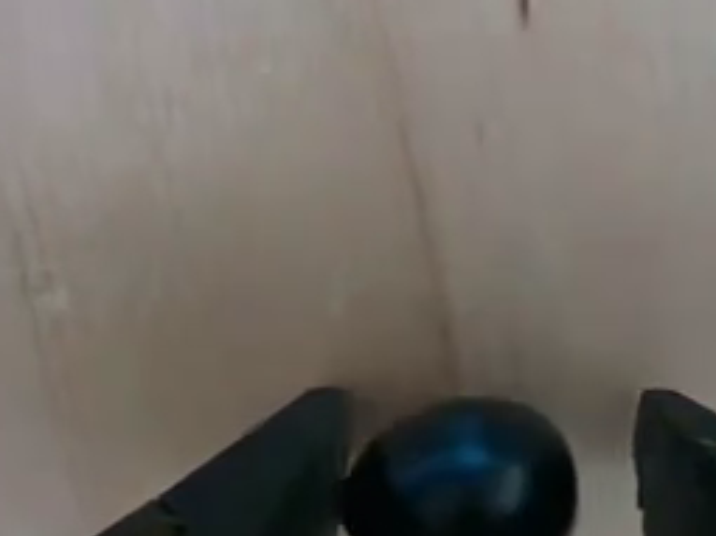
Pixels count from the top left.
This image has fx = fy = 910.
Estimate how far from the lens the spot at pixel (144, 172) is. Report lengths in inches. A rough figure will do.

4 in

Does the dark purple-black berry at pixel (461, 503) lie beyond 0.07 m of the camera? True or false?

true

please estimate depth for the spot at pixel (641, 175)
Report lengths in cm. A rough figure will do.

10 cm

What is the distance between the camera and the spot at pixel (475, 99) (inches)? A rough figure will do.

4 in

